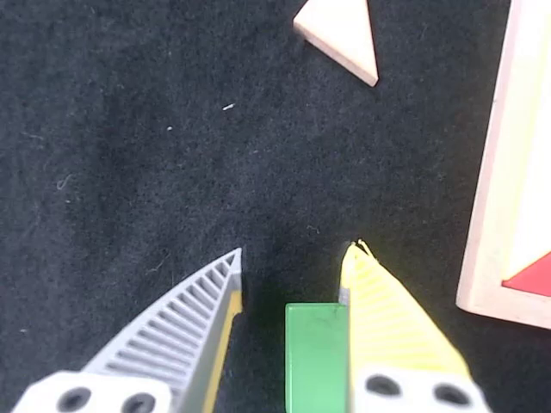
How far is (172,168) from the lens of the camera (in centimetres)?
13.5

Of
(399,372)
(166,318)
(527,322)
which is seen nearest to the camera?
(399,372)

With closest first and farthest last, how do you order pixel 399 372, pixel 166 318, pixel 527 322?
pixel 399 372 → pixel 166 318 → pixel 527 322

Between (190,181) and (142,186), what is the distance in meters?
0.02

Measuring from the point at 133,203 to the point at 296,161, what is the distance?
5.8cm

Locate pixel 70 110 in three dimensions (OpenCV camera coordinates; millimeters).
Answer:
(-67, -31, 135)

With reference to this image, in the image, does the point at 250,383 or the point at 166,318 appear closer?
the point at 166,318

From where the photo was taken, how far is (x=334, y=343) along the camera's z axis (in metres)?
0.12

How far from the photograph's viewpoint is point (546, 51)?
0.441ft

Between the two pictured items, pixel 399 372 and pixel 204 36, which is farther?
pixel 204 36

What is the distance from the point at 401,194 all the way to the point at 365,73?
0.04m

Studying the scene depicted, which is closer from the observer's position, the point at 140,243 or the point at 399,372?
the point at 399,372

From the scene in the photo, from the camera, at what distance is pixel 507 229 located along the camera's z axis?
13.3cm

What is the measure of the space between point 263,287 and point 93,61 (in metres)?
0.10

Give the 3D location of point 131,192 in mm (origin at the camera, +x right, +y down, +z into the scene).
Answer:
(-46, -3, 135)

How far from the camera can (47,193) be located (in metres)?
0.13

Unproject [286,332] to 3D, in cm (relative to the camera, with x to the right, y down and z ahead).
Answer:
(0.7, 4.5, 13.4)

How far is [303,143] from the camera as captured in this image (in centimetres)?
13.5

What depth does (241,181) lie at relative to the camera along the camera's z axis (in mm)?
135

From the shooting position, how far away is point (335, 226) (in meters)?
0.14

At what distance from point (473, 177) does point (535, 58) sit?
4.6cm

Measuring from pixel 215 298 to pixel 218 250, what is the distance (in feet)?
0.10

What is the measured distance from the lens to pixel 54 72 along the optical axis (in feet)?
0.44
